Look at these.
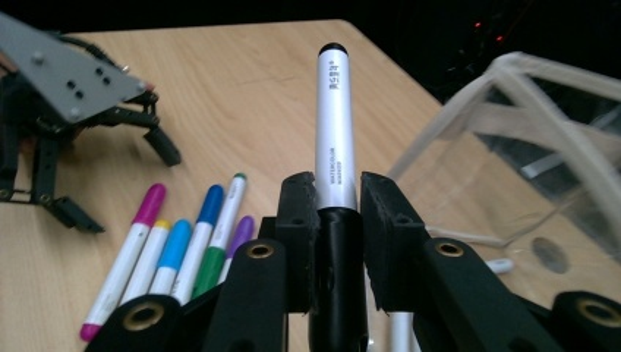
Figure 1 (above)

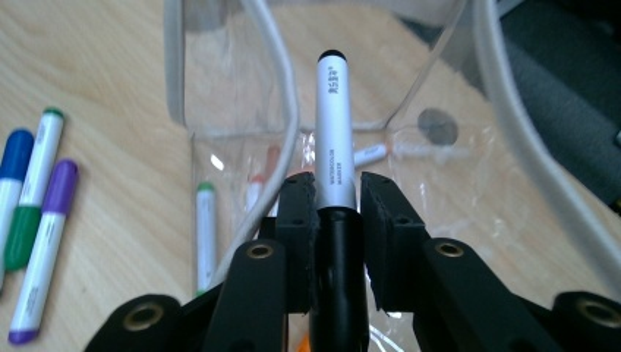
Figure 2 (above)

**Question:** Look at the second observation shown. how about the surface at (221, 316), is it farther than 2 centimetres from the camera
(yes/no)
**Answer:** Yes

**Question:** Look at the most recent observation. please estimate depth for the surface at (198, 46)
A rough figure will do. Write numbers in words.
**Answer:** Twenty-two centimetres

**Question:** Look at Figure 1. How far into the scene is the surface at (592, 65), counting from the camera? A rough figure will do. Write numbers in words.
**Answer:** One hundred thirty-five centimetres

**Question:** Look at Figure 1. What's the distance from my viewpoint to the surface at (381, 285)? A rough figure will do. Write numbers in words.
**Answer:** Eight centimetres

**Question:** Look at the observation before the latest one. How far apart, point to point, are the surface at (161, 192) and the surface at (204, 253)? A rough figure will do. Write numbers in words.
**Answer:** Seven centimetres

